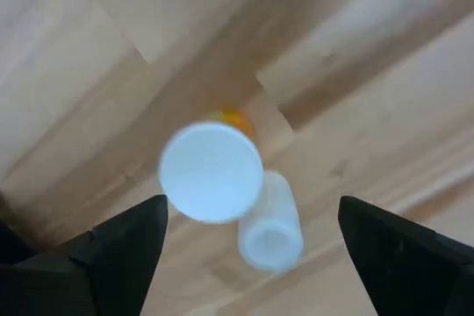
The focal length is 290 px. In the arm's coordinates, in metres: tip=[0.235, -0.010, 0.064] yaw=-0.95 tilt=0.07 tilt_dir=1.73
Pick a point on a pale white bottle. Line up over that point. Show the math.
Pale white bottle: pixel (270, 230)
Going straight down, the gripper lands at: (257, 152)
Error right in the image: about 0.005 m
Error up in the image: about -0.020 m
Image right, in the arm's axes = (cos(yaw), sin(yaw)) = (cos(-0.95), sin(-0.95)) = (0.582, -0.813)
Image up, in the arm's axes = (-sin(yaw), cos(yaw)) = (0.813, 0.582)
Move = error right * image right + error up * image up = 0.005 * (0.582, -0.813) + (-0.020) * (0.813, 0.582) = (-0.013, -0.016) m
Goal = tip + move = (0.235, -0.010) + (-0.013, -0.016) = (0.222, -0.026) m
Distance to move = sqrt((-0.013)^2 + (-0.016)^2) = 0.021 m
Lined up before moving (within 0.02 m)? 0.021 >= 0.02, so no
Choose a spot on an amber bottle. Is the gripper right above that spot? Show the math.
Amber bottle: pixel (212, 169)
Going straight down, the gripper lands at: (257, 152)
Error right in the image: about -0.018 m
Error up in the image: about 0.016 m (measured parallel to the ground, though from here the point appears below the landing spot)
Image right, in the arm's axes = (cos(yaw), sin(yaw)) = (cos(-0.95), sin(-0.95)) = (0.582, -0.813)
Image up, in the arm's axes = (-sin(yaw), cos(yaw)) = (0.813, 0.582)
Move = error right * image right + error up * image up = -0.018 * (0.582, -0.813) + 0.016 * (0.813, 0.582) = (0.003, 0.024) m
Goal = tip + move = (0.235, -0.010) + (0.003, 0.024) = (0.238, 0.014) m
Distance to move = sqrt(0.003^2 + 0.024^2) = 0.024 m
Lined up (within 0.02 m)? 0.024 >= 0.02, so no
